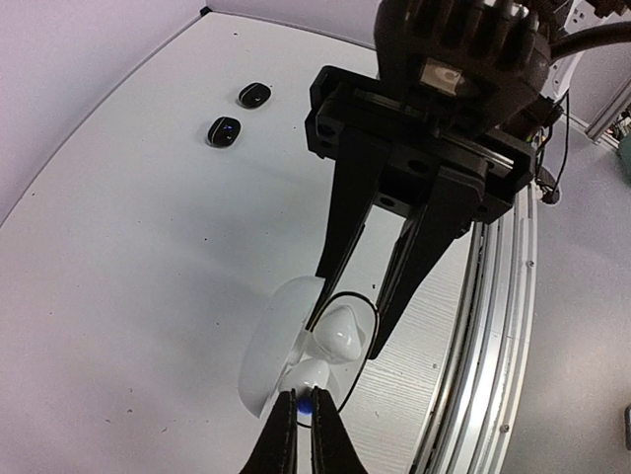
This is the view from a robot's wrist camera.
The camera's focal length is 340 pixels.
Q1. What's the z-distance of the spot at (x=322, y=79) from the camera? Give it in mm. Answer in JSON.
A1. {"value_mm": 131}

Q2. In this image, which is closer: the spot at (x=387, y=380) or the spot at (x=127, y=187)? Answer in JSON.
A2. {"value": "spot at (x=387, y=380)"}

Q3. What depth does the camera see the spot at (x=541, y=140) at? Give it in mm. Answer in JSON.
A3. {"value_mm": 478}

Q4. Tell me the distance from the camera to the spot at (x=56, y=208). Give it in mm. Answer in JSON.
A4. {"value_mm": 434}

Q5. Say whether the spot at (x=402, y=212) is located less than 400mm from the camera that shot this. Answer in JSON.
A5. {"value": true}

